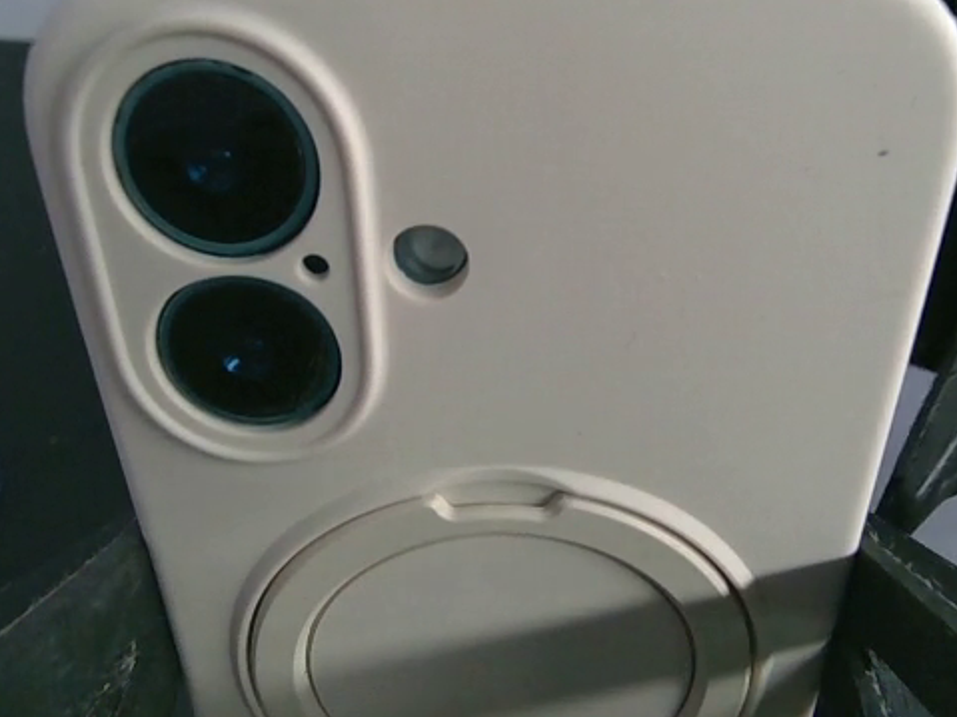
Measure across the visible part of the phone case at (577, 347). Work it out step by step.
True span ~ 7.6 cm
Endpoints: (90, 347), (908, 347)
Span in the image = 908 - 90 = 818 px
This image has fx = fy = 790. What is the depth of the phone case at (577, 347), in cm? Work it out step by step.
Distance from the camera = focal length * true span / span in the image = 790 * 7.6 / 818 = 7.3 cm
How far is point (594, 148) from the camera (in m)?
0.07
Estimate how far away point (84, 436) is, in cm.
41.4
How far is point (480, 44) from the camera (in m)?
0.06
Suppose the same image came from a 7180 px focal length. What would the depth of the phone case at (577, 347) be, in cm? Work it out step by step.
Distance from the camera = focal length * true span / span in the image = 7180 * 7.6 / 818 = 66.7 cm
